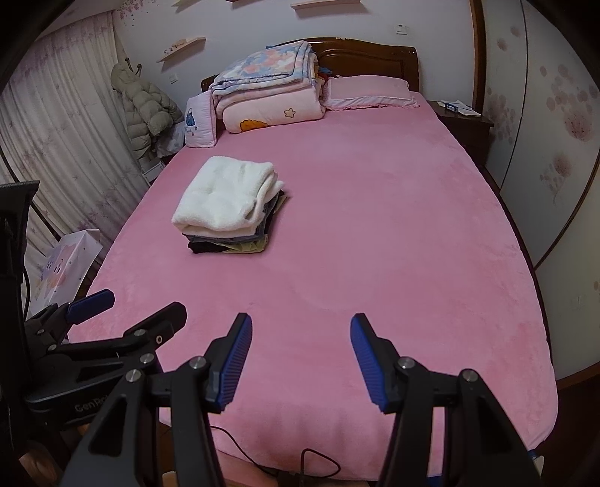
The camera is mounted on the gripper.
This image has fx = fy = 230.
<question>Looking at this photo, is the point at (198, 260) farther from the camera than the point at (266, 108)? Answer yes or no.</question>
<answer>No.</answer>
<question>What's the z-distance of the point at (159, 263) from the camera? Answer in a sentence.</question>
<answer>Looking through the camera, the point at (159, 263) is about 0.716 m away.</answer>
<question>From where this photo was taken, how far away is the point at (156, 209)? Answer in a sentence.</question>
<answer>Along the camera's viewing axis, the point at (156, 209) is 0.954 m out.</answer>
<question>What is the depth value of the point at (224, 288)? Answer in a sentence.</question>
<answer>The point at (224, 288) has a depth from the camera of 0.590 m.</answer>
<question>what depth is the point at (396, 409) at
Answer in a sentence.</question>
<answer>The distance between the camera and the point at (396, 409) comes out to 0.064 m.</answer>
<question>What depth does the camera see the point at (216, 304) at? Answer in a sentence.</question>
<answer>The photo places the point at (216, 304) at a depth of 0.564 m.</answer>
